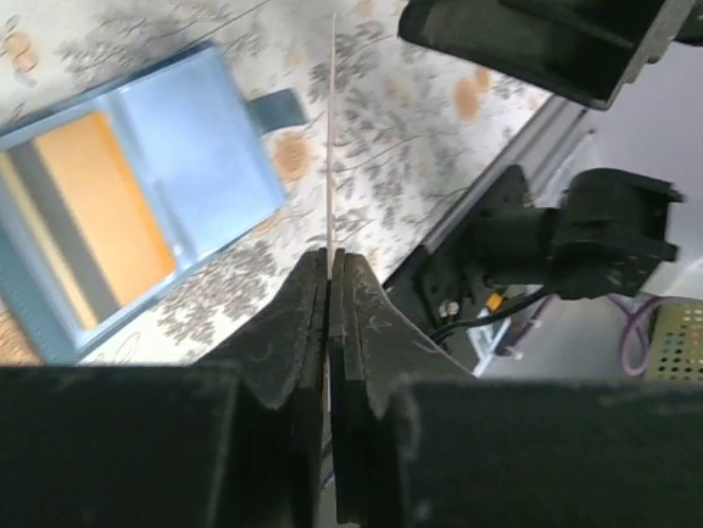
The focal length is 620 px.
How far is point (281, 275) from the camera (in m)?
0.372
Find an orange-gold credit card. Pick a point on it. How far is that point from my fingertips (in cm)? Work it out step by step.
Where the fingertips would meet: pixel (333, 267), depth ≈ 14.9 cm
Orange-gold credit card: pixel (66, 171), depth ≈ 27.0 cm
Forward = object depth - fingertip depth = 27.0 - 14.9 = 12.1 cm
Right of the fingertips ≈ -11.8 cm
Down from the fingertips ≈ -2.6 cm
Straight-line distance = sqrt(forward^2 + right^2 + down^2) = sqrt(12.1^2 + (-11.8)^2 + (-2.6)^2) = 17.1 cm
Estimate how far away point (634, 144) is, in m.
0.741
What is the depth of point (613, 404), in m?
0.032
